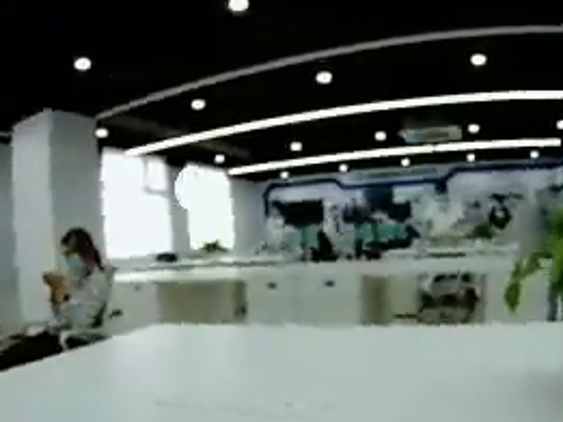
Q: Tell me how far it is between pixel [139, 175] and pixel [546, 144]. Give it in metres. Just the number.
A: 4.36
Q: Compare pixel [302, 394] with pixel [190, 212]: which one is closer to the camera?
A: pixel [302, 394]
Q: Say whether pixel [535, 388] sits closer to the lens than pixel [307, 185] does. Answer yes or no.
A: yes
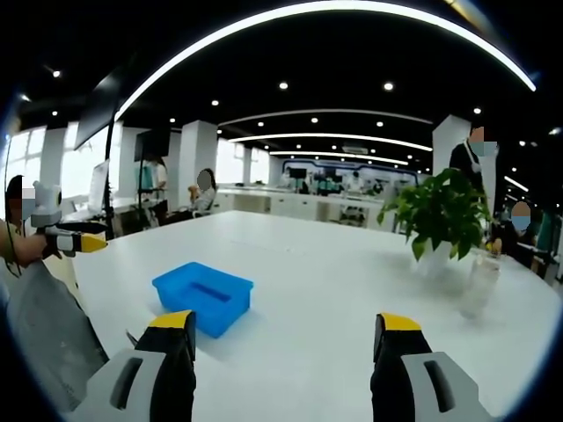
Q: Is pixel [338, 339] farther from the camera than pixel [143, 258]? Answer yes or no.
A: no
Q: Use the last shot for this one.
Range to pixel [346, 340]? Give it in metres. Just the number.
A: 0.25
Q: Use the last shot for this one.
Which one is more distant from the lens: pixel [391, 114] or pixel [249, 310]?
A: pixel [391, 114]
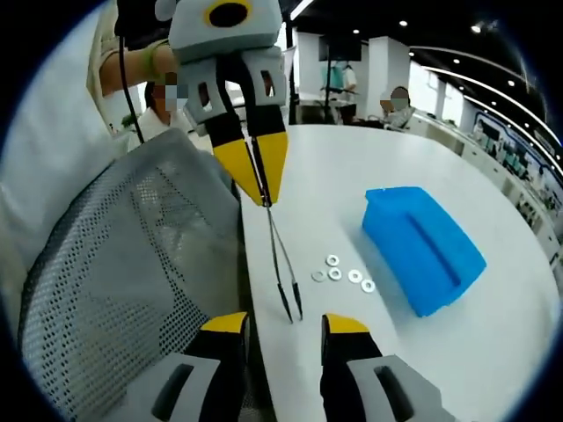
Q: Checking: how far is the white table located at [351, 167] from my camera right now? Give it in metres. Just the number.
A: 0.39
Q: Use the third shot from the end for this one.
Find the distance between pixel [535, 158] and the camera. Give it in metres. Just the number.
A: 4.53
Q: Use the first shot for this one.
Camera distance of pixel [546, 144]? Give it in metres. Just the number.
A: 4.52
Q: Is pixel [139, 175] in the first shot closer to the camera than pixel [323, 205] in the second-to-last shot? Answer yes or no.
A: no
